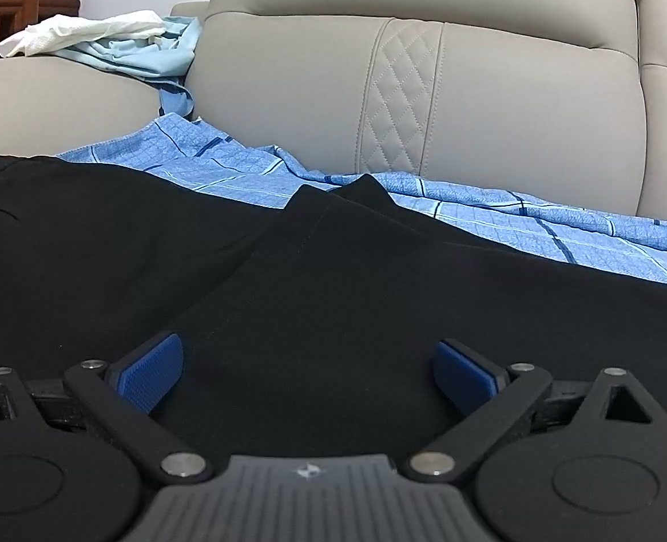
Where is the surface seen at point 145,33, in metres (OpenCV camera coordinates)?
(-0.303, -0.381, 0.570)

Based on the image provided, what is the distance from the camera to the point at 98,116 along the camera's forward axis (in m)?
0.45

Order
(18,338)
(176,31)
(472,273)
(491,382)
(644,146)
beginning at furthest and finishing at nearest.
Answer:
(176,31), (644,146), (472,273), (18,338), (491,382)

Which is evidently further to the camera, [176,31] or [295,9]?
[176,31]

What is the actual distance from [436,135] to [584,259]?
9.97 inches

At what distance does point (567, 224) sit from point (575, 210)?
0.061 ft

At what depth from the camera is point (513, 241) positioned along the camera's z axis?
29.4 centimetres

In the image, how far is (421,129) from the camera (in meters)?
0.47

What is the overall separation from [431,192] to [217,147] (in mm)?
280

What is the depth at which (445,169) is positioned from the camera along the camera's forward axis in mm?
471

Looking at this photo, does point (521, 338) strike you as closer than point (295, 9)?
Yes

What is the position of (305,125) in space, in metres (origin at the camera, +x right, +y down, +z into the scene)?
(-0.035, -0.181, 0.517)

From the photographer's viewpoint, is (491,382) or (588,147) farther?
(588,147)

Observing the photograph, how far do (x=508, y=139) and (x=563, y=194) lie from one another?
9.0cm

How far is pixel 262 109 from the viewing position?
53.7 centimetres

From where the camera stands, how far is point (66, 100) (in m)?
0.42

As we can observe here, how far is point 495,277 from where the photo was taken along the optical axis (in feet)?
0.59

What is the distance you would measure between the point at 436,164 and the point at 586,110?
20.5cm

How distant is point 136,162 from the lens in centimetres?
46.4

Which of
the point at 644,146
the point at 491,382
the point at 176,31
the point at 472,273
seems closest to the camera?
the point at 491,382

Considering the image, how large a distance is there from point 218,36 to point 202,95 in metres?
0.10

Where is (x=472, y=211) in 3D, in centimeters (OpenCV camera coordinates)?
(12.6, -5.2, 37.3)

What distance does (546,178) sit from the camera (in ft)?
1.45
